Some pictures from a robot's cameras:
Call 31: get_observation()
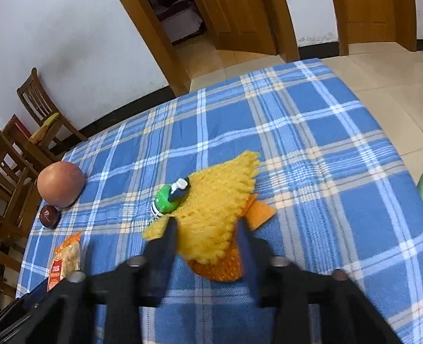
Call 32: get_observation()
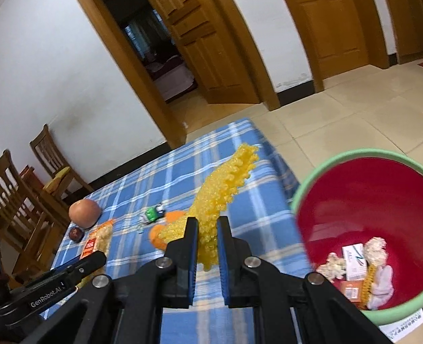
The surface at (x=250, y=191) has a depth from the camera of 0.282 m.
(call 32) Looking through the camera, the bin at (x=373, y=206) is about 0.285 m away.
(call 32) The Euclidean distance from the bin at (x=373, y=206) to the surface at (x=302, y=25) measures 1.522 m.
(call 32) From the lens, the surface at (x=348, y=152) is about 0.266 m away.
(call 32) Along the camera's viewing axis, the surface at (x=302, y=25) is 1.172 m out.
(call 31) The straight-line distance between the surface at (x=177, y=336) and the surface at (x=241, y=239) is 0.097 m.
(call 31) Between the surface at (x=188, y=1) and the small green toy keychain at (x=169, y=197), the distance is 3.770 m.
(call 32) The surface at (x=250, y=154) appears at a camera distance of 0.164 m.
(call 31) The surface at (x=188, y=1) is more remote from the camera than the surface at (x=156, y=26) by 1.434 m.
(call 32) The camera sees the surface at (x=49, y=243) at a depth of 0.882 m.
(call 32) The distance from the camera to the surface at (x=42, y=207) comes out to 0.922 m.
